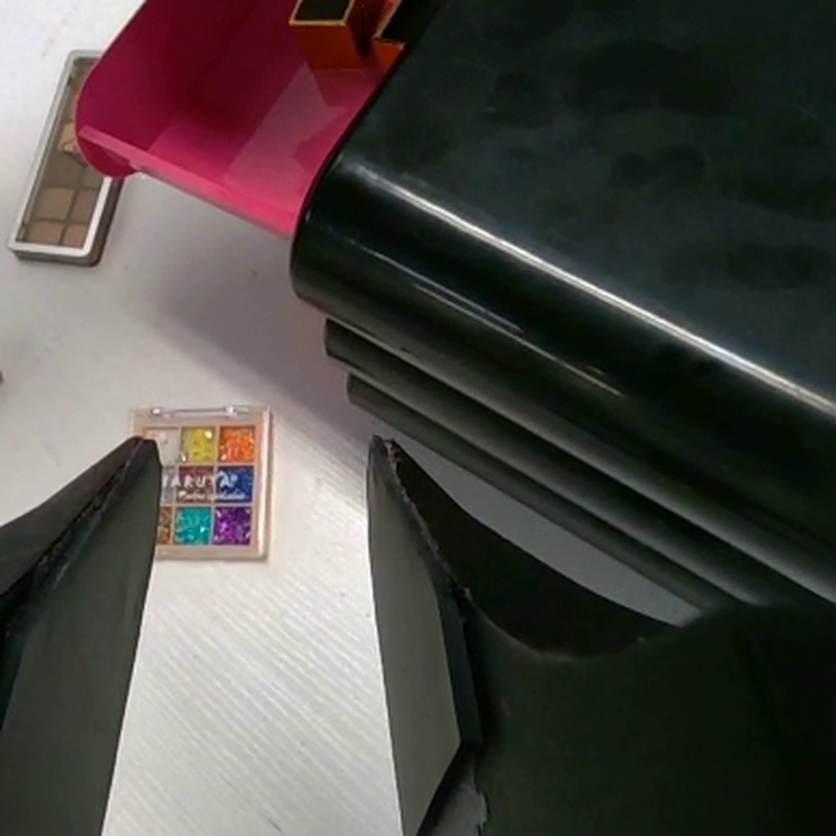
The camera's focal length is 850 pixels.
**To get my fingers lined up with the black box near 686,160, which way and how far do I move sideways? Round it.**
10 cm to the right

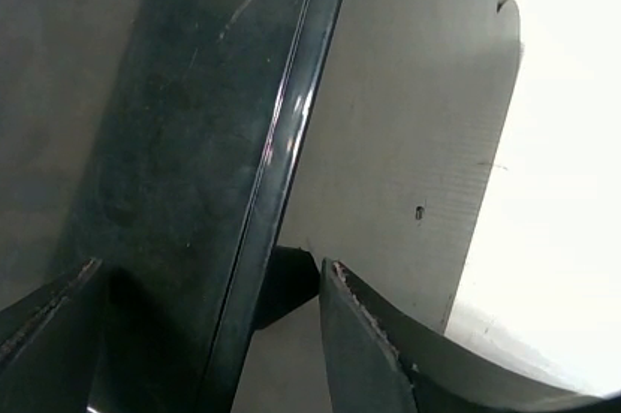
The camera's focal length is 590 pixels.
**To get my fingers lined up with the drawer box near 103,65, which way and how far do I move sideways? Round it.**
3 cm to the left

